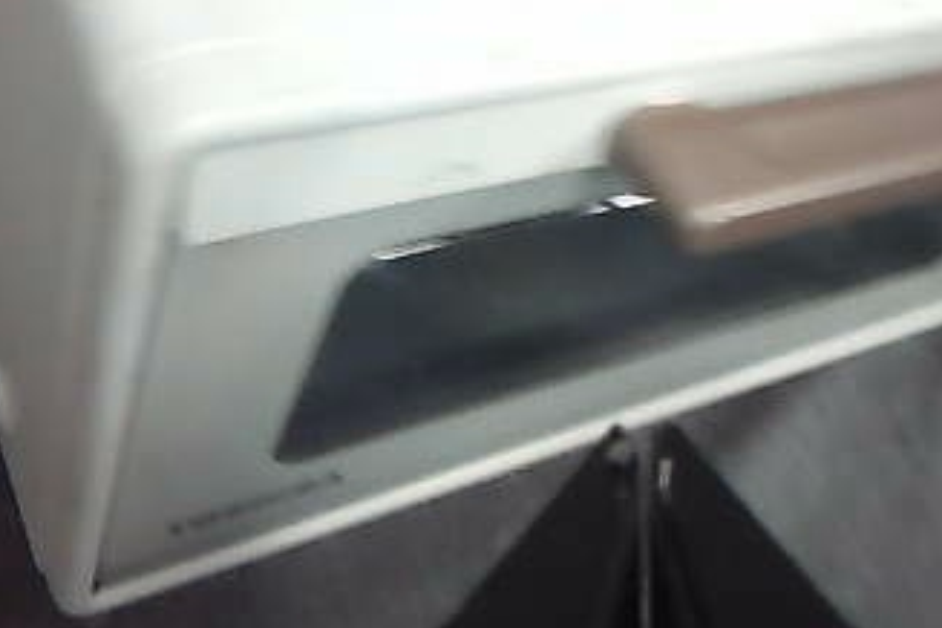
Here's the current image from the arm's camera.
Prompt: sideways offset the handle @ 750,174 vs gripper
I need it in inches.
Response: Best guess: 0.7 inches right.

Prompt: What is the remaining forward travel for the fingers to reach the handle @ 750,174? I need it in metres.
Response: About 0.096 metres.

